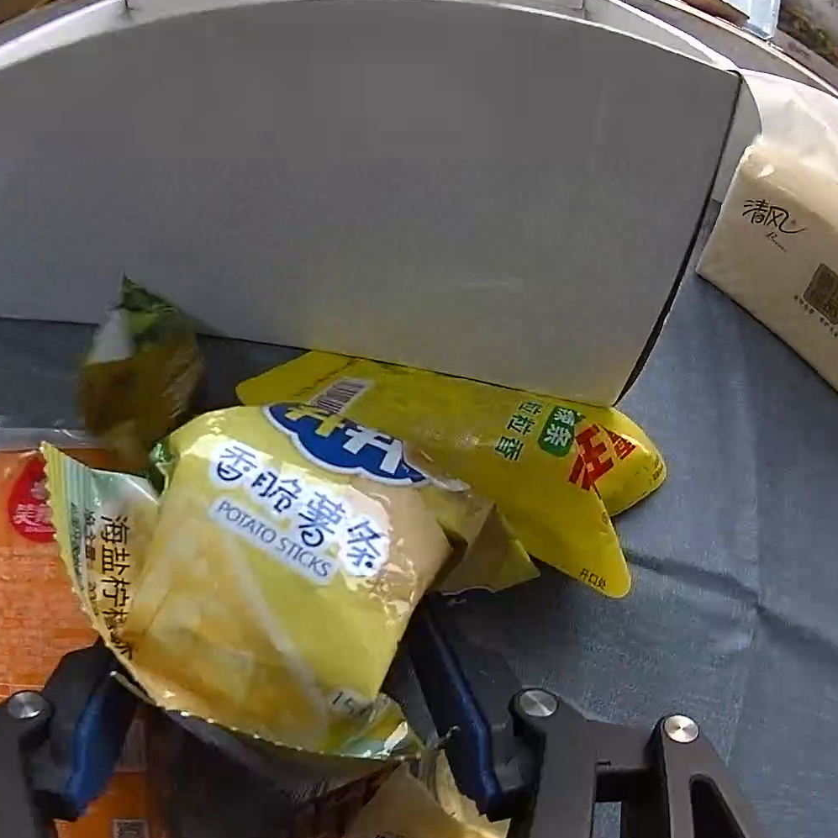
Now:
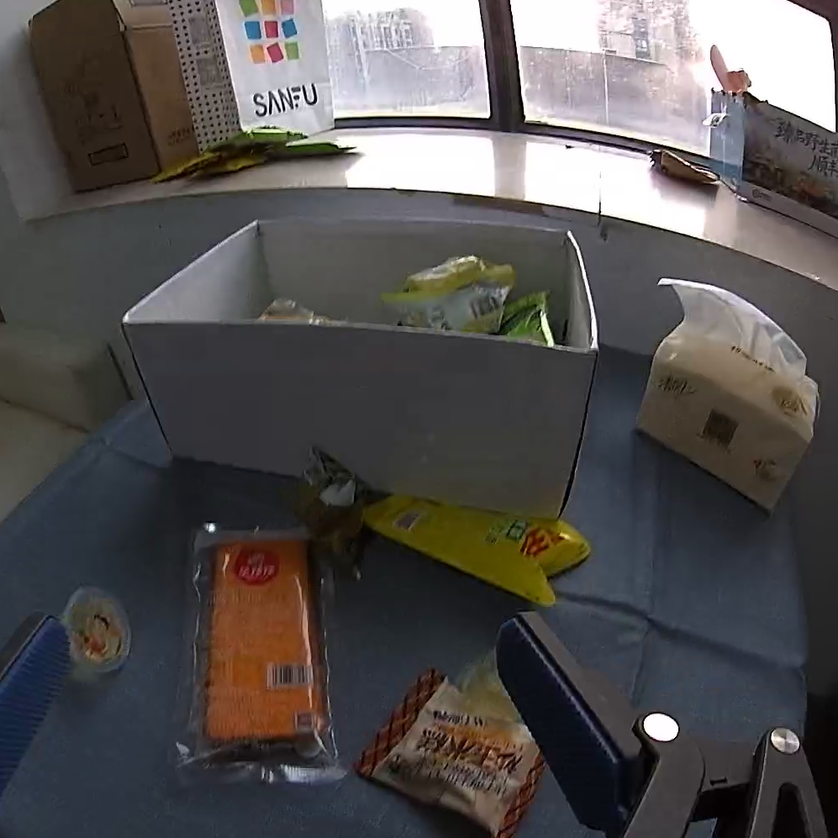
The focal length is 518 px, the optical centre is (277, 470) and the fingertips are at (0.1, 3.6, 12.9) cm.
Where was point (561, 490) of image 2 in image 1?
[634, 352]
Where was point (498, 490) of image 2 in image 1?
[509, 347]
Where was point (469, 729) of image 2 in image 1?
out of view
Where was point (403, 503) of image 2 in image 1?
[328, 365]
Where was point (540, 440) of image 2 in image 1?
[615, 241]
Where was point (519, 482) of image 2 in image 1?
[557, 328]
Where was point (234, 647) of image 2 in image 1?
out of view
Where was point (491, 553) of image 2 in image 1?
[513, 478]
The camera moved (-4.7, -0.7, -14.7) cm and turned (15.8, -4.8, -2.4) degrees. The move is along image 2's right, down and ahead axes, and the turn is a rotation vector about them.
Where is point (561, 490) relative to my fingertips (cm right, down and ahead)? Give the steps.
Match in image 1: (634, 352)
Lens distortion: noticeable, but triangulation still works here
Corrected for the turn = (634, 352) rotated by (-15.8, 4.8, 2.4) degrees = (695, 511)
Parallax in x = 695 - 561 = 134 px
Pixels from centre = 695 - 277 = 418 px
Depth = (focal length × move right - pixels from centre × move ahead) / parallax = (518 × (-4.7) - 418 × (-14.7)) / 134 = (-2434.6 - (-6144.6)) / 134 = 3710 / 134 = 27.7 cm
Right of the camera ≈ 17.1 cm
Down from the camera ≈ 1.2 cm
Offset = (right, down, depth) - fingertips = (17.1, 1.2, 27.7) - (0.1, 3.6, 12.9) = (17.0, -2.4, 14.8) cm
If I closed now, would that point be between the fingertips? no
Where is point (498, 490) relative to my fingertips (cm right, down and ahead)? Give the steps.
Match in image 1: (509, 347)
Lens distortion: noticeable, but triangulation still works here
Corrected for the turn = (509, 347) rotated by (-15.8, 4.8, 2.4) degrees = (559, 501)
Parallax in x = 559 - 498 = 61 px
Pixels from centre = 559 - 277 = 282 px
Depth = (focal length × move right - pixels from centre × move ahead) / parallax = (518 × (-4.7) - 282 × (-14.7)) / 61 = (-2434.6 - (-4145.4)) / 61 = 1710.8 / 61 = 28.0 cm
Right of the camera ≈ 12.8 cm
Down from the camera ≈ 1.2 cm
Offset = (right, down, depth) - fingertips = (12.8, 1.2, 28.0) - (0.1, 3.6, 12.9) = (12.7, -2.4, 15.1) cm
If I closed now, would that point be between the fingertips? no
